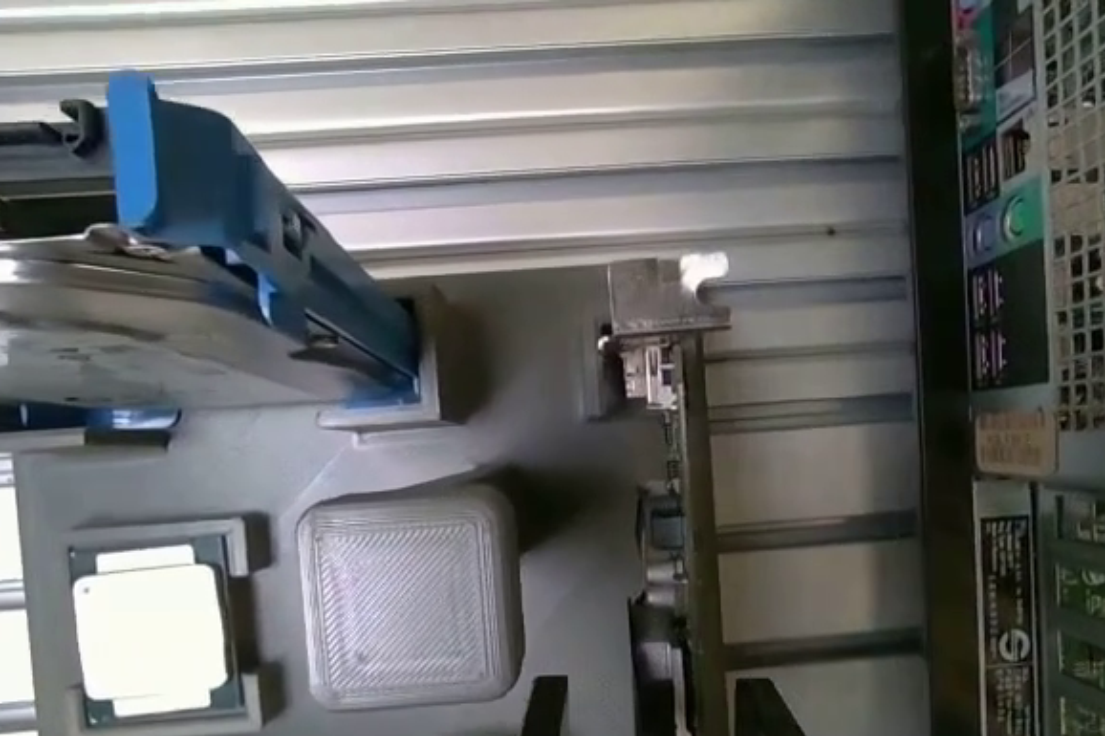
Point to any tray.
(561, 459)
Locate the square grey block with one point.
(406, 597)
